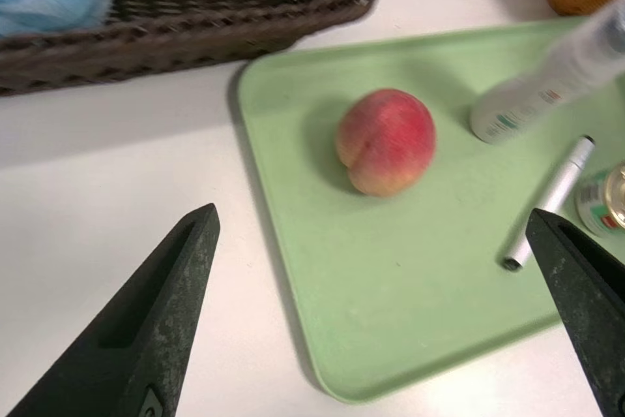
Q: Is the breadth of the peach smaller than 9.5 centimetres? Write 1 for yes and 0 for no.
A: 1
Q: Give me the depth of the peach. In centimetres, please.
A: It's roughly 26.8 centimetres from the lens.
